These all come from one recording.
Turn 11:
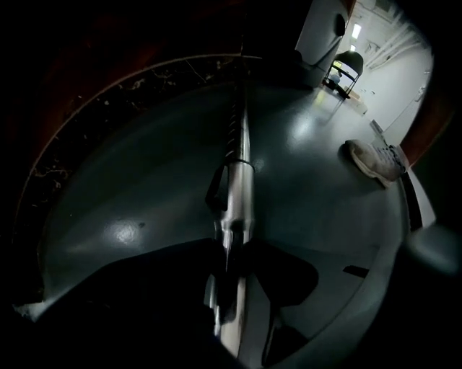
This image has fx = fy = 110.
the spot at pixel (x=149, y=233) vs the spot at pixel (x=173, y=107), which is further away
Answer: spot at pixel (x=173, y=107)
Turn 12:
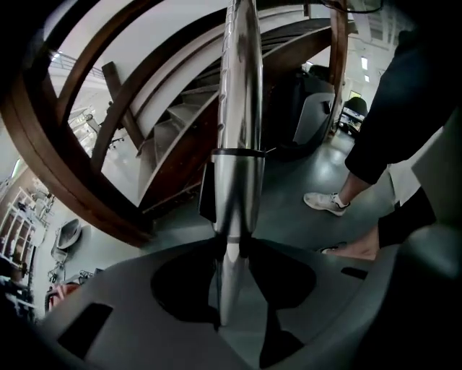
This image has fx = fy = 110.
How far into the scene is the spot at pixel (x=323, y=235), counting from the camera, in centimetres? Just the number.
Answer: 48.4
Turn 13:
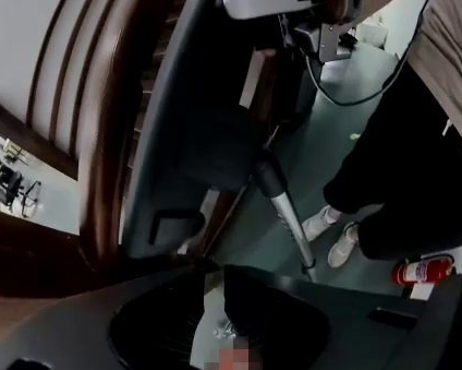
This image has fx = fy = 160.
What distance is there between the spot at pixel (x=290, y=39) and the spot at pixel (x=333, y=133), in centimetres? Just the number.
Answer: 138.1
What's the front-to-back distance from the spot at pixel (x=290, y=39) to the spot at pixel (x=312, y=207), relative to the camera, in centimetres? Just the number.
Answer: 93.4
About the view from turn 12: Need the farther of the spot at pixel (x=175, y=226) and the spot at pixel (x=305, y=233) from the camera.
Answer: spot at pixel (x=175, y=226)
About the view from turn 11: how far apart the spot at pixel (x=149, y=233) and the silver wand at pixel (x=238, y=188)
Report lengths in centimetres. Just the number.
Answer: 10.5
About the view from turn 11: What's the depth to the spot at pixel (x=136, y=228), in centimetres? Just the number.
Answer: 9.8
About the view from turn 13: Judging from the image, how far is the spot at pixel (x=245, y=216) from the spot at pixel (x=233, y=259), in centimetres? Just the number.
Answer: 29.6
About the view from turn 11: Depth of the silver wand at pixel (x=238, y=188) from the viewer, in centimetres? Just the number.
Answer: 10.3
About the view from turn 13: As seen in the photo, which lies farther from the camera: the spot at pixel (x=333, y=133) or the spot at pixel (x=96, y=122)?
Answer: spot at pixel (x=333, y=133)
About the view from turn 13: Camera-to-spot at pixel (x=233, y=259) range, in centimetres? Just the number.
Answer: 103.7
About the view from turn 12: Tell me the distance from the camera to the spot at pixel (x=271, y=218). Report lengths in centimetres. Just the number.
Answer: 59.7
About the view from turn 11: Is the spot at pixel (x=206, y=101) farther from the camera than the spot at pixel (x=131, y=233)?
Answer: Yes
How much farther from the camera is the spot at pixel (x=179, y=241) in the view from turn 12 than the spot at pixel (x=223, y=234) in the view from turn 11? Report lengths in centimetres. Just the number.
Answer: 45.5
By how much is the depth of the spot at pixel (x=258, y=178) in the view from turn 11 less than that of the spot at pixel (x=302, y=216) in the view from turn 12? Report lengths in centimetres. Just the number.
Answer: 45.2
